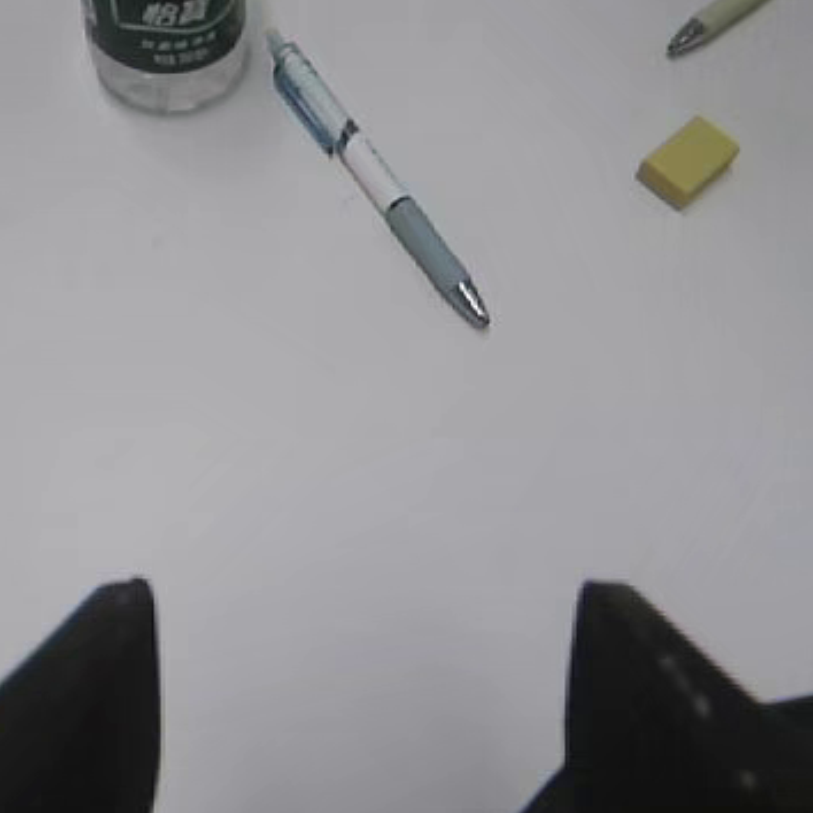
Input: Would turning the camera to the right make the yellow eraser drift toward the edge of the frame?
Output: no
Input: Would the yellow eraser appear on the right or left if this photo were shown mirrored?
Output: left
